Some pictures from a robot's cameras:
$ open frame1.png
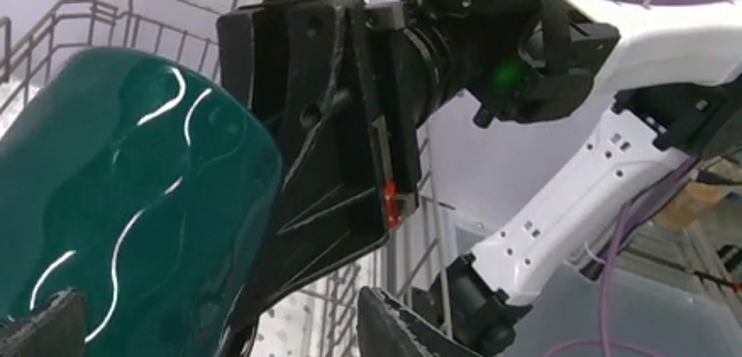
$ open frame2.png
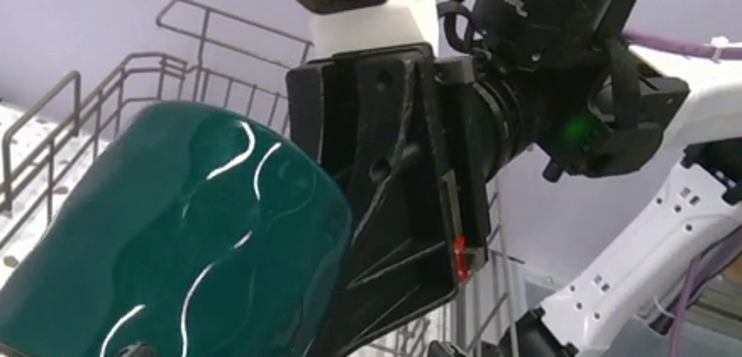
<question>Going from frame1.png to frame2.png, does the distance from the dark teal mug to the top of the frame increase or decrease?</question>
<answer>increase</answer>
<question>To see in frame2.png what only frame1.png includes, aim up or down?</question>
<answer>down</answer>
